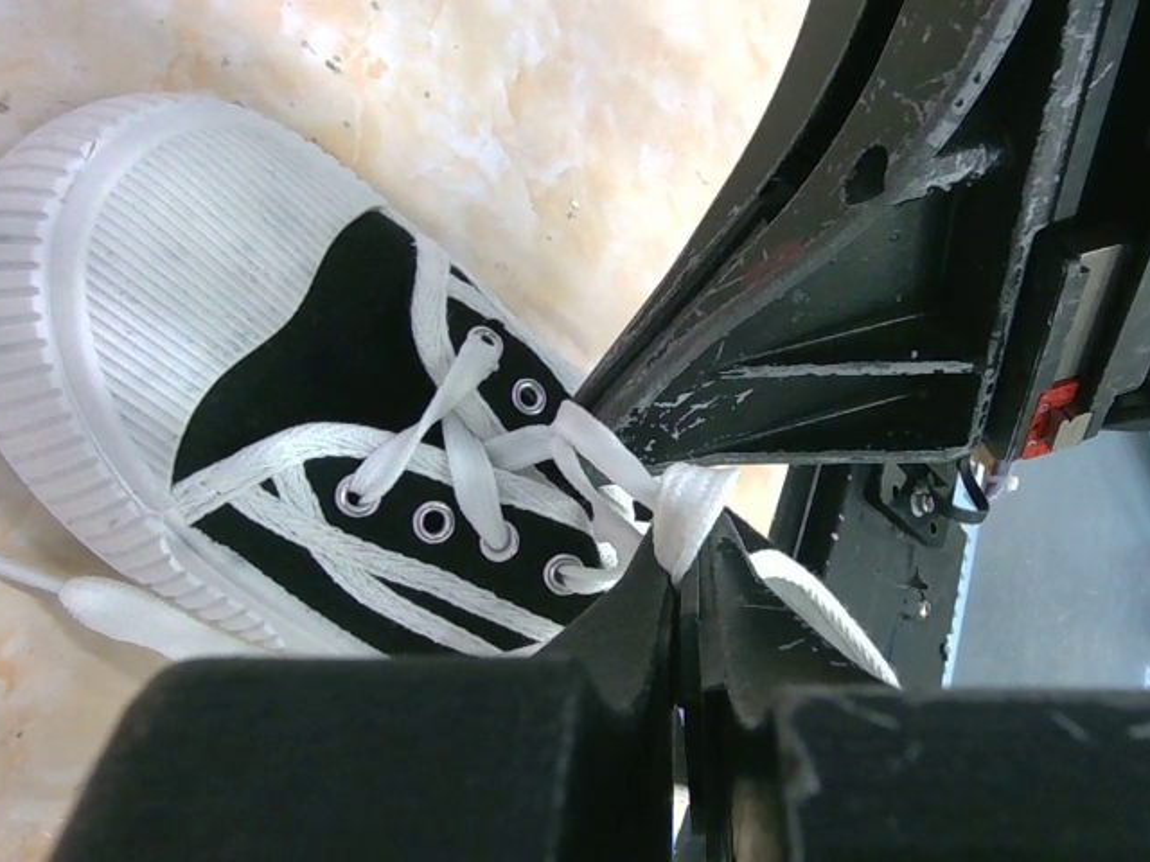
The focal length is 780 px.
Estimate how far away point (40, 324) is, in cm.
12.9
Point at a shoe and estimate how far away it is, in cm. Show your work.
Pixel: (275, 408)
Edge pixels: (123, 638), (436, 247)
Size in pixels = √((436 − 123)² + (638 − 247)²) = 501 px
True size ≈ 10.4 cm
Distance from the camera = focal length × true size ÷ size in pixels = 780 × 10.4 ÷ 501 = 16.2 cm
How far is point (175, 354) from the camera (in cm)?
13.9
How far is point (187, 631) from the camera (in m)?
0.161
